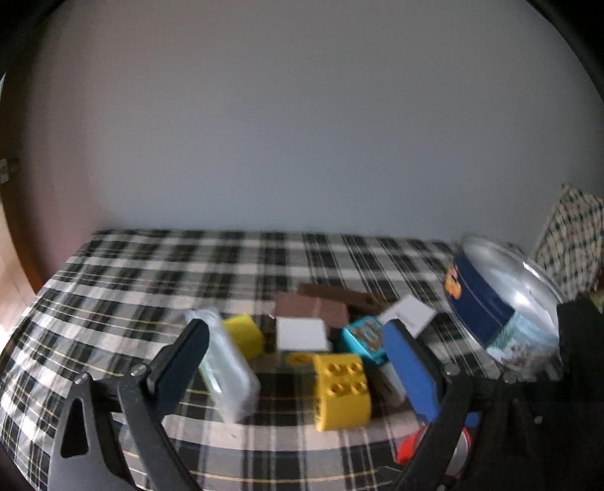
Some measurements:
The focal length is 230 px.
Which has the lower depth value, the yellow block at column 344, row 389 or the spot at pixel column 381, row 334? -> the yellow block at column 344, row 389
How far does the spot at pixel column 398, row 84 lie from the point of view of this shot? -> about 27.4 centimeters
What's the range from the camera to the spot at pixel column 189, row 409? -> about 13.7 centimeters
distance camera the spot at pixel column 293, row 252 -> about 34.8 centimeters
I want to know how far the spot at pixel column 146, row 335 is from the camera. -> about 18.9 centimeters
please estimate depth for the spot at pixel column 362, row 395 -> about 12.8 centimeters
